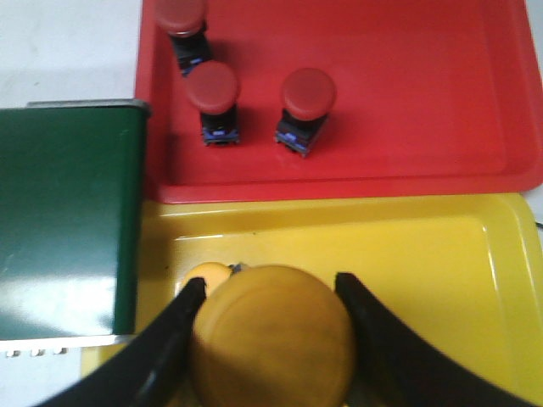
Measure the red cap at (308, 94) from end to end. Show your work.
True size: about 3.7 cm
Opposite edges: (282, 94), (335, 94)
Apparent size = 335 - 282 = 53 px
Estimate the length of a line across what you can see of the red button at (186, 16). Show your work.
True size: about 3.5 cm
Opposite edges: (155, 16), (204, 16)
Apparent size = 204 - 155 = 49 px
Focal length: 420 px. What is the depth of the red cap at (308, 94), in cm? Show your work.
Distance from the camera = focal length * true size / apparent size = 420 * 3.7 / 53 = 29.3 cm
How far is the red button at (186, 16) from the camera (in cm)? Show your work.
Distance from the camera = focal length * true size / apparent size = 420 * 3.5 / 49 = 30.0 cm
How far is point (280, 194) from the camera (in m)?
0.315
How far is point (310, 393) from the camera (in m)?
0.082
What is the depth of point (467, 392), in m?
0.064
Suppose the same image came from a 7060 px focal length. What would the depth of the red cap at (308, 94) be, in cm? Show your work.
Distance from the camera = focal length * true size / apparent size = 7060 * 3.7 / 53 = 492.9 cm
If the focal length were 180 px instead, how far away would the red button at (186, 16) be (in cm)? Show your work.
Distance from the camera = focal length * true size / apparent size = 180 * 3.5 / 49 = 12.9 cm
